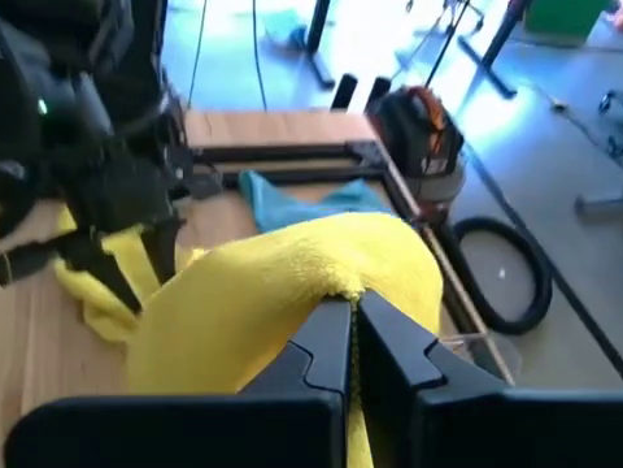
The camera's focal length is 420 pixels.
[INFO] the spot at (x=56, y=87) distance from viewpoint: 25 cm.
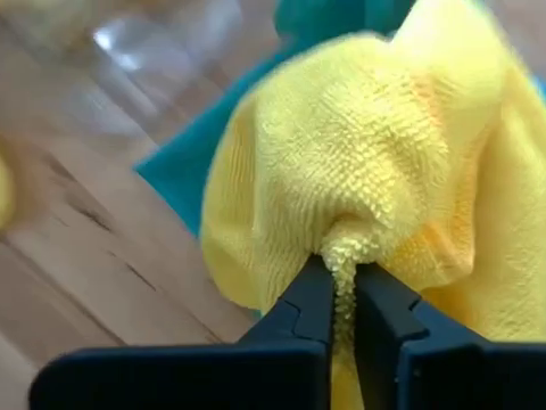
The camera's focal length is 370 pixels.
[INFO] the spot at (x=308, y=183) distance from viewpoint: 10 cm.
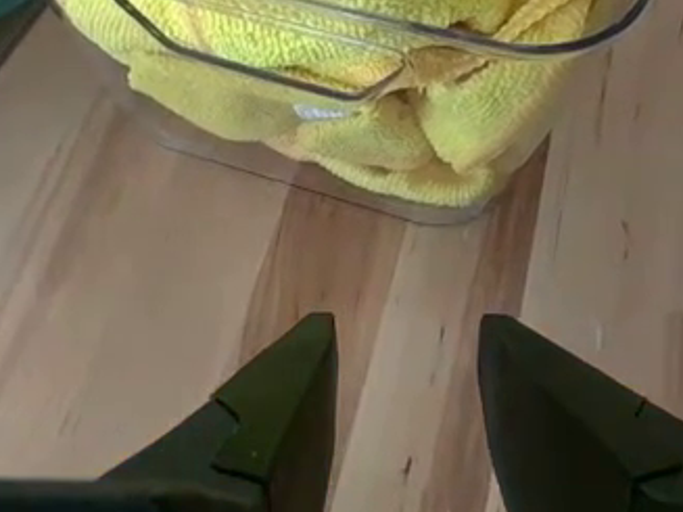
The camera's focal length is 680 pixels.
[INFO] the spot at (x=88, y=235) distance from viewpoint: 23 cm.
